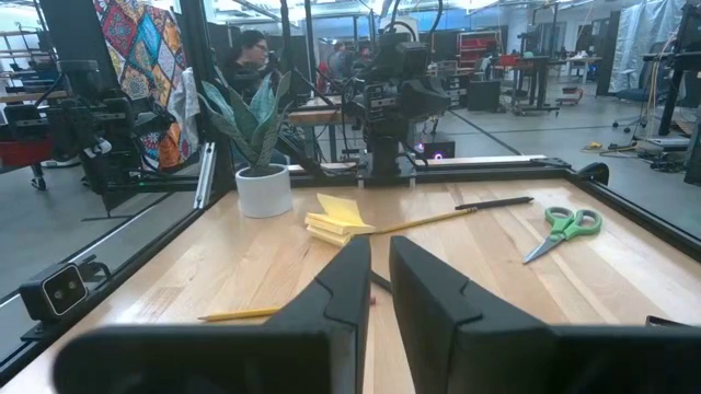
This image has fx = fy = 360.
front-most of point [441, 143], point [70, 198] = Point [441, 143].
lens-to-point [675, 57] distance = 3.10 m.
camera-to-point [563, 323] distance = 0.34 m.
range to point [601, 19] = 4.58 m.
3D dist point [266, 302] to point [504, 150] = 3.67 m.
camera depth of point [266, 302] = 0.40 m.
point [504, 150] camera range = 3.62 m.
